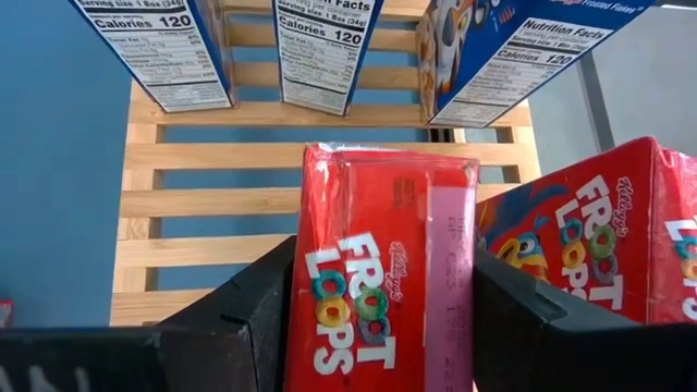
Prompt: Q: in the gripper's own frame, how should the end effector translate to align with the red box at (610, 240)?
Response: 0.071 metres to the right / 0.004 metres up

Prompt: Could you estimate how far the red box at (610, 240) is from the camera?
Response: 0.108 metres

